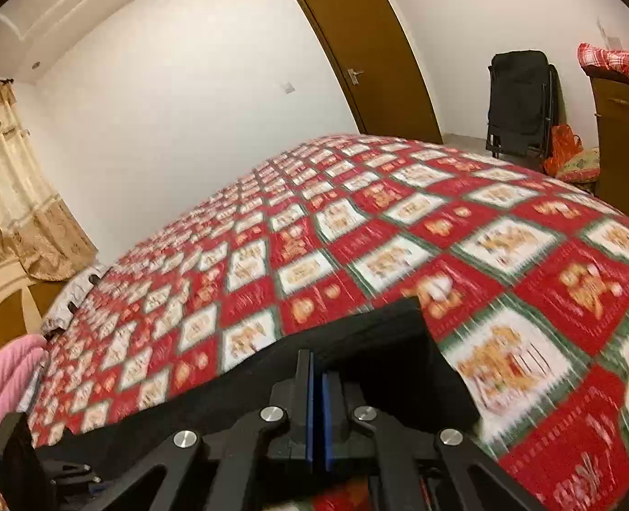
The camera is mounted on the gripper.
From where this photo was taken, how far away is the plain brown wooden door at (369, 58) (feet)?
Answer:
6.8 ft
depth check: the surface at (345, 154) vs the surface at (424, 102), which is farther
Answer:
the surface at (424, 102)
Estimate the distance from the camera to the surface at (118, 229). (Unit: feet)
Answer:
6.9 ft
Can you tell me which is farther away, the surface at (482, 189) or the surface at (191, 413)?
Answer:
the surface at (482, 189)
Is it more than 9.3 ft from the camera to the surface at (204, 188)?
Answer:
no
